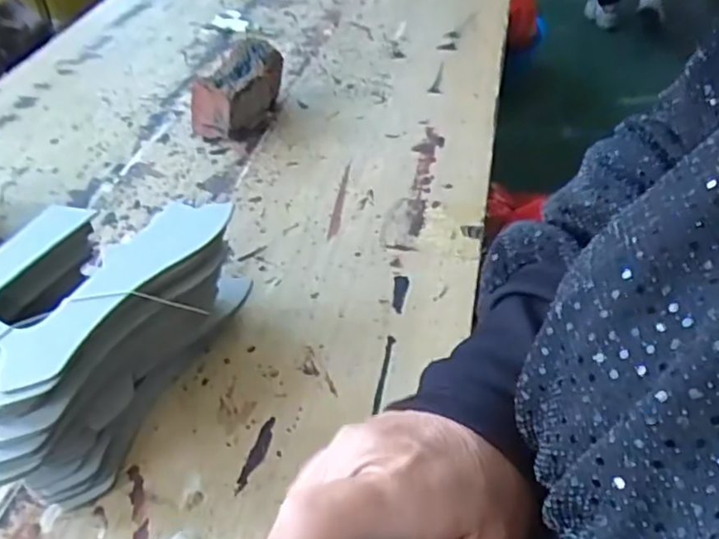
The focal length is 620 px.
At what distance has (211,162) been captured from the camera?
60.6cm

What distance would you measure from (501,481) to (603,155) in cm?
17.9

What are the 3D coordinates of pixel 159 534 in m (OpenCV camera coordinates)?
(-0.113, 0.150, 0.346)

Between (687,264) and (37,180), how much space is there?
0.585 meters

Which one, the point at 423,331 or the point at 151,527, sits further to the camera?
the point at 423,331

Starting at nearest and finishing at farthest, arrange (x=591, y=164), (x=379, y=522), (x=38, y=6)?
(x=379, y=522), (x=591, y=164), (x=38, y=6)

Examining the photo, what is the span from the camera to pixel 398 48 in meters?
0.760

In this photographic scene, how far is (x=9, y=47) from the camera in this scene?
1.841 metres

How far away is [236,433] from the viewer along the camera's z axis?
394 millimetres

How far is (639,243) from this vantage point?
0.183 meters

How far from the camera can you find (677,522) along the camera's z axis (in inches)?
6.17

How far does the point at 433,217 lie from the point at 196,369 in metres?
0.237

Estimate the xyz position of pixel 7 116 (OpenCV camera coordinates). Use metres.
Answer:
(-0.393, -0.172, 0.675)

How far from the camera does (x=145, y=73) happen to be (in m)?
0.746

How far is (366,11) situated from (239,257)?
1.628ft

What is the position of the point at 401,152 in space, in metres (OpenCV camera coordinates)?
(0.041, -0.115, 0.608)

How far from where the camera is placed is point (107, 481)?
36.4 centimetres

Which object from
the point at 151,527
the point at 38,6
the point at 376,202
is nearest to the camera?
the point at 151,527

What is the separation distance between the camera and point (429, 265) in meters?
0.499

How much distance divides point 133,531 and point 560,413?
0.268 m

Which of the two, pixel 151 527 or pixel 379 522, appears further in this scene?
pixel 151 527

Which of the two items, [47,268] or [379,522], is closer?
[379,522]

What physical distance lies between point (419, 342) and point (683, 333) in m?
0.285
